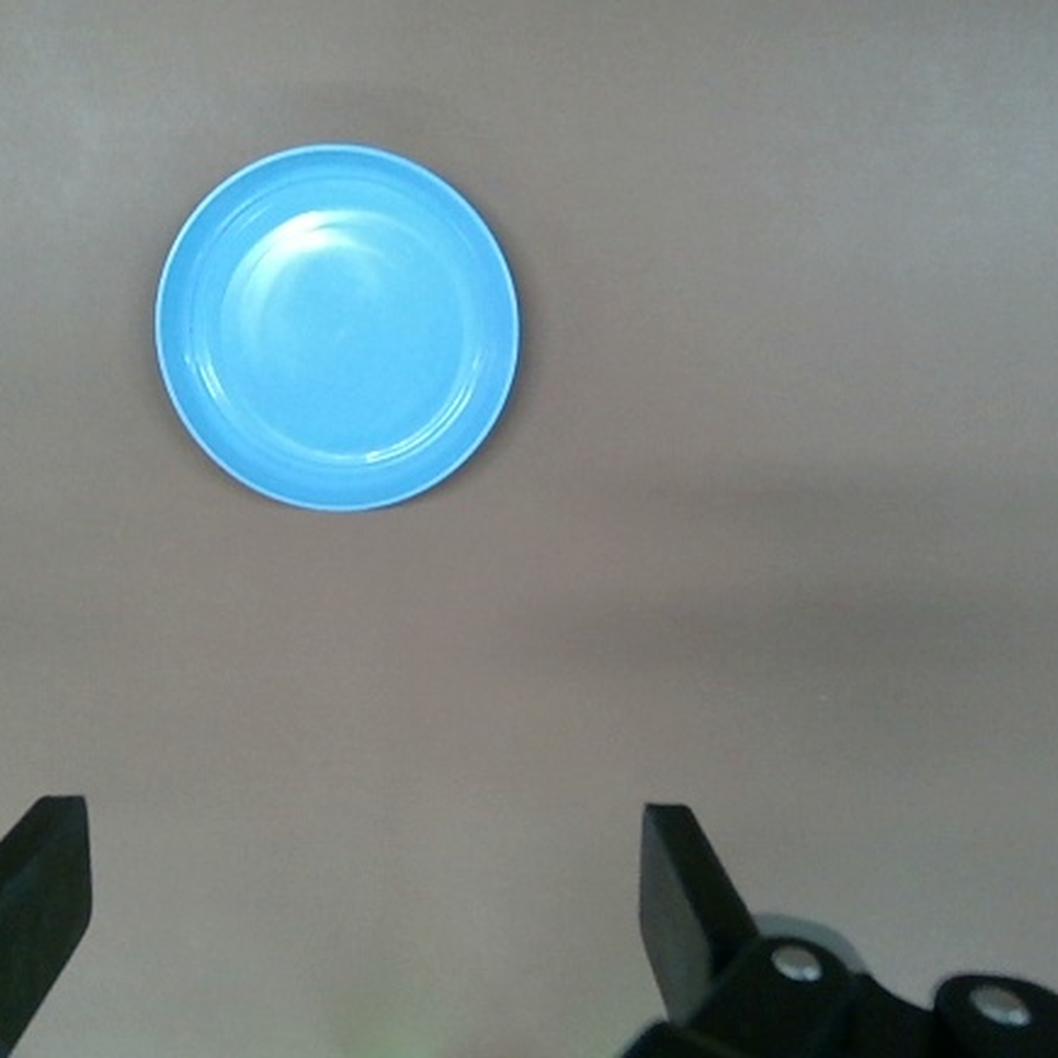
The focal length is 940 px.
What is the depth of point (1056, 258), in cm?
52.9
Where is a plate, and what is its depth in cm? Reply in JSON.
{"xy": [336, 311], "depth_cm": 53.3}
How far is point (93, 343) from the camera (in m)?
0.54
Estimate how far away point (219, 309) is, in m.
0.53
